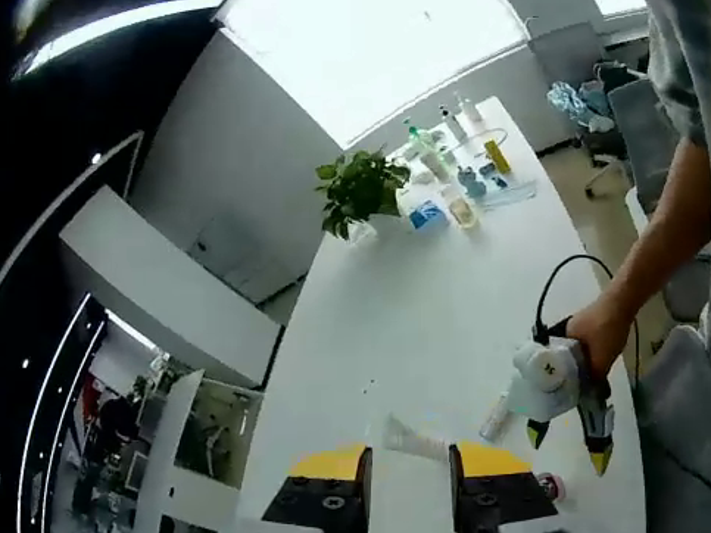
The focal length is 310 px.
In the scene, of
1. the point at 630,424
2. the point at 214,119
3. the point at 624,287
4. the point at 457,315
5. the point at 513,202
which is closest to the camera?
the point at 624,287

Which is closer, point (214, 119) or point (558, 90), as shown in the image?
point (558, 90)

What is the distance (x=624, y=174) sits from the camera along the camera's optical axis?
1281 mm

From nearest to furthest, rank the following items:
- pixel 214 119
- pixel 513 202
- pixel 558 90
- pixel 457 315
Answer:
pixel 457 315, pixel 513 202, pixel 558 90, pixel 214 119

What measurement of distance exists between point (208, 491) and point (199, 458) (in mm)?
881

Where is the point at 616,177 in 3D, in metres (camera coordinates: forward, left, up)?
(1.345, -1.535, 0.616)

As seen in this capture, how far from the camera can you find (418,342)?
0.749 m

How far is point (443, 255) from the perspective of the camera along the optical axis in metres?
0.902

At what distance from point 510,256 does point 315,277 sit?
97.9 centimetres

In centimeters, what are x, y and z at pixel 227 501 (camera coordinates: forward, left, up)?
(173.7, 108.6, -172.0)

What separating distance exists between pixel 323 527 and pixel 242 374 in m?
2.983

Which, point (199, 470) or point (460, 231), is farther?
point (199, 470)

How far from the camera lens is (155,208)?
3147 mm

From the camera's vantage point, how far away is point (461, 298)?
739 millimetres

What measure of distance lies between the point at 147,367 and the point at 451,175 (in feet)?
18.854

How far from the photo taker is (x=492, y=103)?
57.91 inches

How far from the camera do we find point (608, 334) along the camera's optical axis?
21.7 centimetres

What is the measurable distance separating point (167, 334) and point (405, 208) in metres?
2.364

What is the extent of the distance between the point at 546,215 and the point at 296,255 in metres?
2.854

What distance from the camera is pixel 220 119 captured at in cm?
241.6

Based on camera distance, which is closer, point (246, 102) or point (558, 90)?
point (558, 90)

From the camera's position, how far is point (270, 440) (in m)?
0.926

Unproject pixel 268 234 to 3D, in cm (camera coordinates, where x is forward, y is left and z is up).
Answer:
(319.1, 92.0, 34.4)
